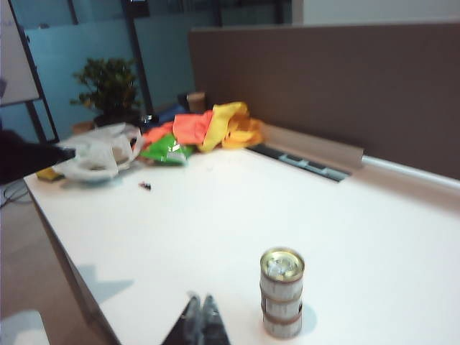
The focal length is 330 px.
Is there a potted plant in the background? Yes, there is
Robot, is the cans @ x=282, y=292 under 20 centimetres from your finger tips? nope
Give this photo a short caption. Robot gripper at a white office table
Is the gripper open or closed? It looks closed
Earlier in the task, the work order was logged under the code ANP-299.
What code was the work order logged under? The work order was logged under ANP-299.
